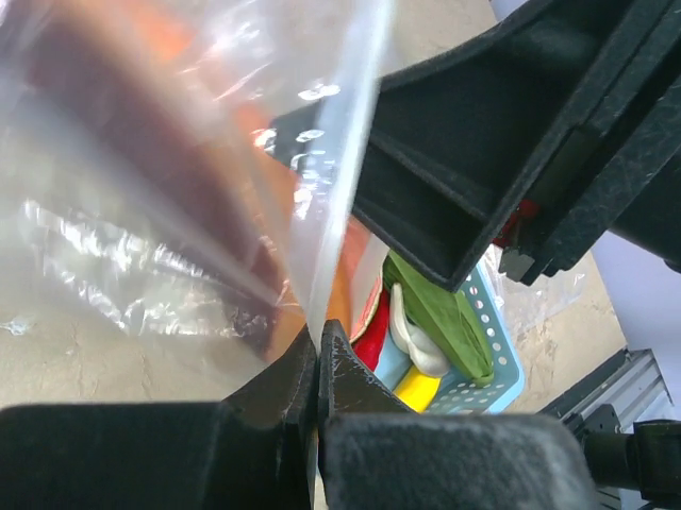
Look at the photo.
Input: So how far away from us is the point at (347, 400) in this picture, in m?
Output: 0.079 metres
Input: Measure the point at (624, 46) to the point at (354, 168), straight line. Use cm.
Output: 7.1 centimetres
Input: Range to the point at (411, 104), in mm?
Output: 112 millimetres
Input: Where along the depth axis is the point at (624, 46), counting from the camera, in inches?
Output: 3.0 inches
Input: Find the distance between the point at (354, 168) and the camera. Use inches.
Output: 5.0 inches
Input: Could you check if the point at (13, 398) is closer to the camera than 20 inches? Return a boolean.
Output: true
